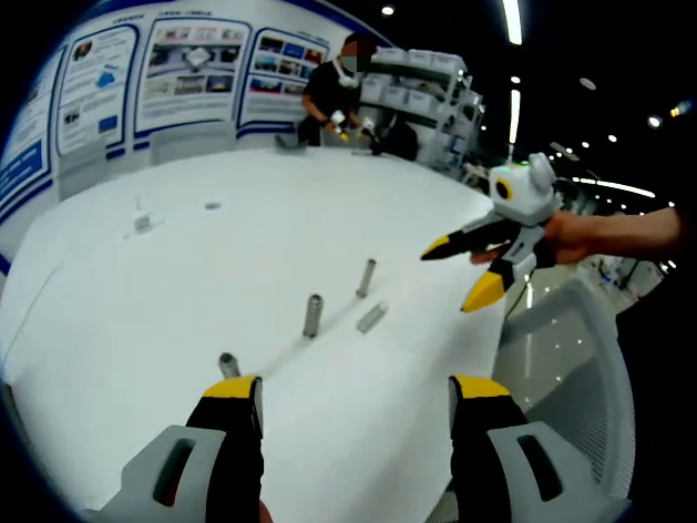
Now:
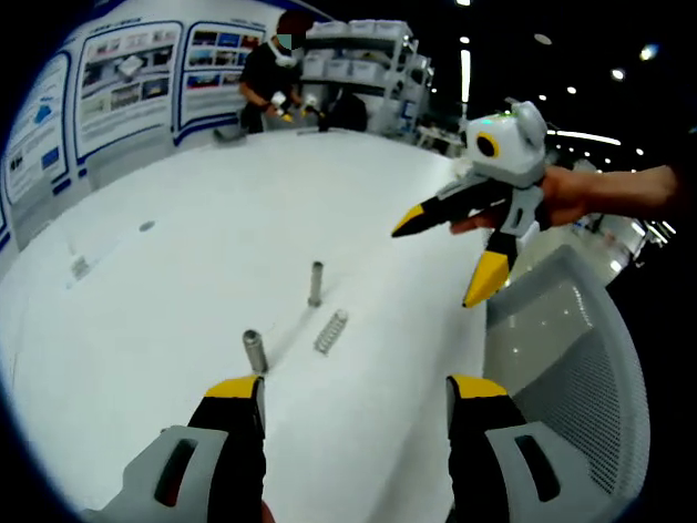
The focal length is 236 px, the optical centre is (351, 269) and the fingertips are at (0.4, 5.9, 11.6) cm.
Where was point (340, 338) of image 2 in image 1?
[377, 324]
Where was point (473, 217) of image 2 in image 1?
[490, 251]
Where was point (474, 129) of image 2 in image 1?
[495, 174]
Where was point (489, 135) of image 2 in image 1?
[505, 181]
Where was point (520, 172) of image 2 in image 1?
[528, 213]
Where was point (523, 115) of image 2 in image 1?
[534, 165]
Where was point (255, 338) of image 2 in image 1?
[319, 300]
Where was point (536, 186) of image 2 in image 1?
[540, 226]
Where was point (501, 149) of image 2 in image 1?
[514, 193]
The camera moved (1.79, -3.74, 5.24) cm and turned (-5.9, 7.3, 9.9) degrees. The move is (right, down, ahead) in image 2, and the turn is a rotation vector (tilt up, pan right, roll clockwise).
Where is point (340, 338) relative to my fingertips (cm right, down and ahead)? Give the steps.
Same point in image 1: (377, 324)
Lens distortion: small
With the camera's turn undone = (377, 324) rotated by (5.9, -7.3, -9.9) degrees = (354, 296)
Parallax in y = 296 − 338 = -42 px
Pixels from centre = 296 − 269 = 27 px
Depth = (focal length × move down − pixels from centre × move ahead) ÷ parallax = (236 × (-3.74) − 27 × 5.24) ÷ (-42) = (-882.64 − 141.48) ÷ (-42) = -1024.12 ÷ (-42) = 24.4 cm
Right of the camera ≈ -1.2 cm
Down from the camera ≈ 7.4 cm
Offset = (right, down, depth) − fingertips = (-1.2, 7.4, 24.4) − (0.4, 5.9, 11.6) = (-1.6, 1.5, 12.8) cm
If I closed now, would that point be between the fingertips? no
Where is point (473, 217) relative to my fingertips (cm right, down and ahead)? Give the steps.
Same point in image 1: (490, 251)
Lens distortion: too large to triangulate
Depth ≈ 23.8 cm
Right of the camera ≈ 13.9 cm
Down from the camera ≈ -5.9 cm
Offset = (right, down, depth) − fingertips = (13.9, -5.9, 23.8) − (0.4, 5.9, 11.6) = (13.5, -11.8, 12.2) cm
If I closed now, would that point be between the fingertips? no
